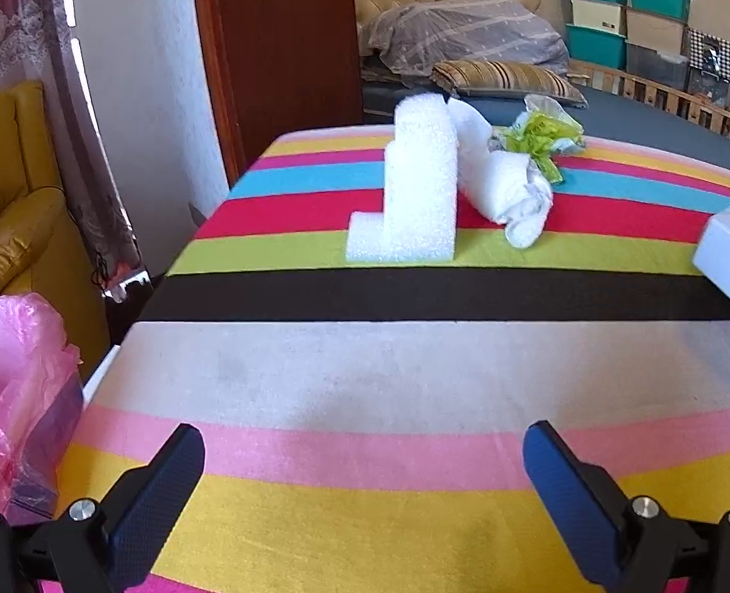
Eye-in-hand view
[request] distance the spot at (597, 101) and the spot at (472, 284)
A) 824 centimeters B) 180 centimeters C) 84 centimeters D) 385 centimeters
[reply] B
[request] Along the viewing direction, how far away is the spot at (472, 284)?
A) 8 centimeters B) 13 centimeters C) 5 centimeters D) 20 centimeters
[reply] D
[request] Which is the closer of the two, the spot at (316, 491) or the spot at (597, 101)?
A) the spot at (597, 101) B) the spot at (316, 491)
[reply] B
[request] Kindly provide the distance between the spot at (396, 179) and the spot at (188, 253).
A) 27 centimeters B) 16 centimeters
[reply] B
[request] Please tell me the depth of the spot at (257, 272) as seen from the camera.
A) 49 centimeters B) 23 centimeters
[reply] B
